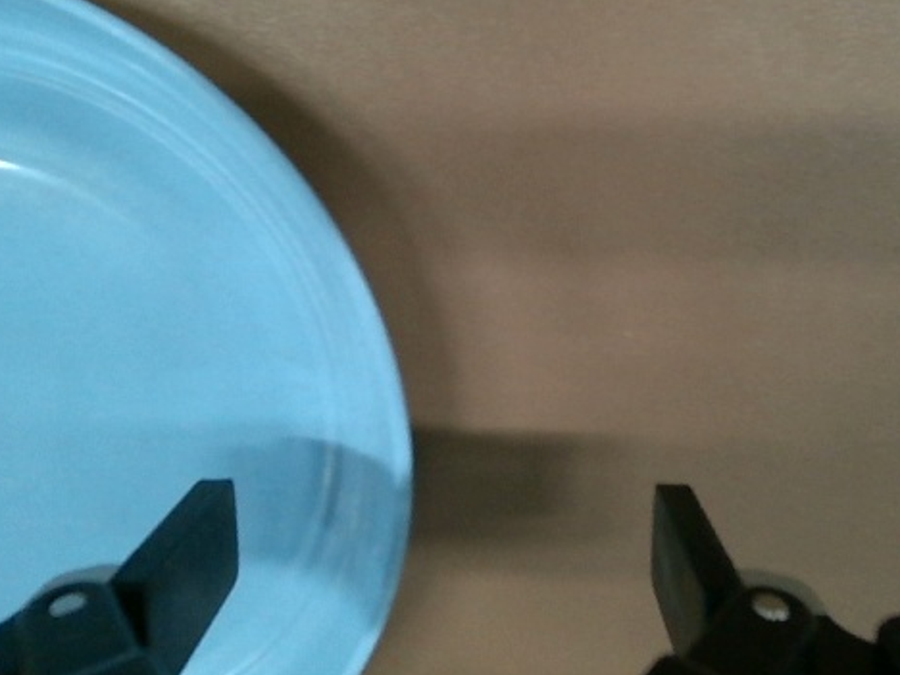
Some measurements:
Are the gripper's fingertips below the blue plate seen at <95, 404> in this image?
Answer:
yes
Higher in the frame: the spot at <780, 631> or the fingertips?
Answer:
the fingertips
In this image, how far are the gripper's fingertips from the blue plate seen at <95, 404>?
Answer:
0.080 m
